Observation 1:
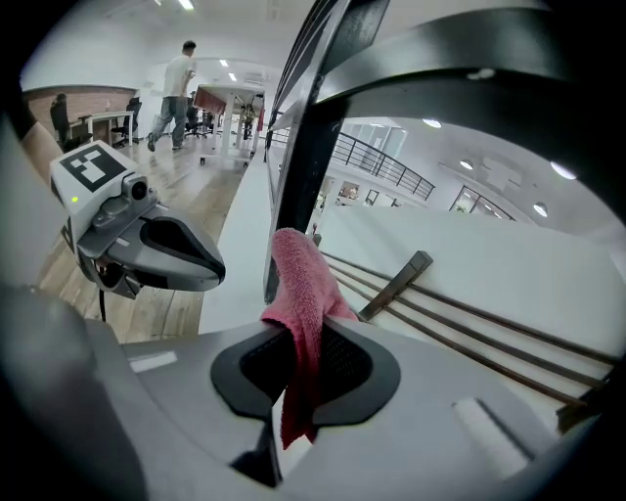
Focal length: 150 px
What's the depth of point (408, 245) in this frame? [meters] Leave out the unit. 1.3
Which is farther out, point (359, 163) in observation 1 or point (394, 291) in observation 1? point (359, 163) in observation 1
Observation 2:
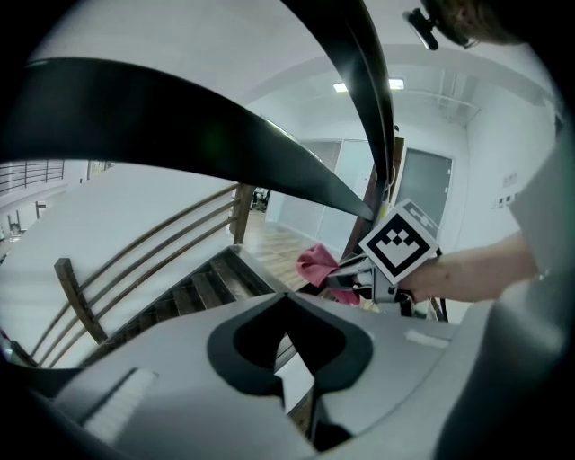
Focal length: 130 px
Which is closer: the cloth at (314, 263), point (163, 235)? cloth at (314, 263)
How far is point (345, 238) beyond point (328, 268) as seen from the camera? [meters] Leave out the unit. 2.1
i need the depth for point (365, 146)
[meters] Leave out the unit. 2.1
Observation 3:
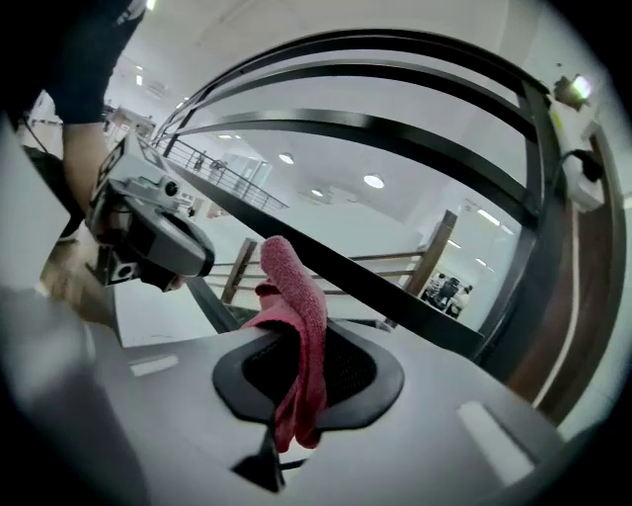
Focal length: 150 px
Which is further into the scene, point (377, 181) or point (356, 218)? point (377, 181)
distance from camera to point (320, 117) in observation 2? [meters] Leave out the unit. 2.5
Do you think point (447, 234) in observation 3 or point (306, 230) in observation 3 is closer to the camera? point (447, 234) in observation 3
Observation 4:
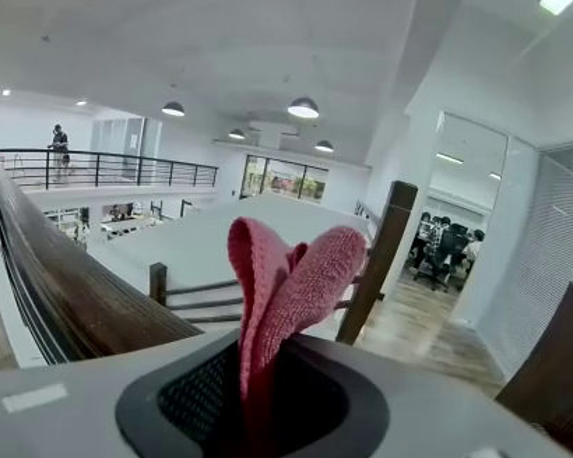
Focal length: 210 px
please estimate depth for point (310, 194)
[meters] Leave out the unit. 7.2
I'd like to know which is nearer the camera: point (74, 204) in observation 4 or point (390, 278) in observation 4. point (390, 278) in observation 4
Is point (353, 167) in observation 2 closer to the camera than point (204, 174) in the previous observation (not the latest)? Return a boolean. True
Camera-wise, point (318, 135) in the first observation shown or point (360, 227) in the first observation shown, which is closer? point (318, 135) in the first observation shown
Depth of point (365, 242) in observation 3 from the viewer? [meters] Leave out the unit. 1.4
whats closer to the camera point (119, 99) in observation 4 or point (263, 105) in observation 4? point (119, 99) in observation 4
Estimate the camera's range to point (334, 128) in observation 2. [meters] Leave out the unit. 2.4
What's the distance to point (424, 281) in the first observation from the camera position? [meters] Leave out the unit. 1.1
